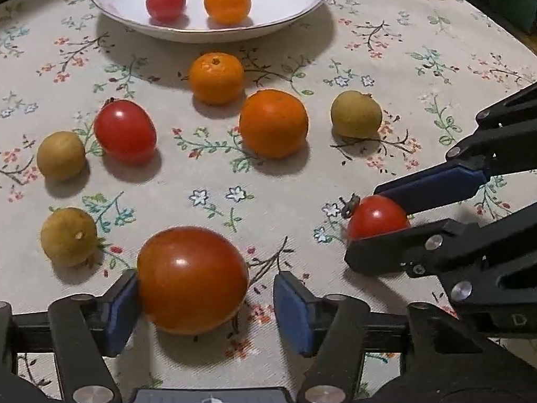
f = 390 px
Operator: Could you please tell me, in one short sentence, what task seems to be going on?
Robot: Robot grippers seem to be picking up tomatoes and other small round fruits.
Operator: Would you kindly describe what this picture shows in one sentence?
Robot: Tomatoes, small orange fruits and yellowish-brown round fruits lie on a white floral cloth, with two black grippers reaching in and part of a white dish at the top.
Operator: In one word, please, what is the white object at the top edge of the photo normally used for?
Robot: Serving
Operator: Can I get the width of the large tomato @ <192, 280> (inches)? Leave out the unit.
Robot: 1.6
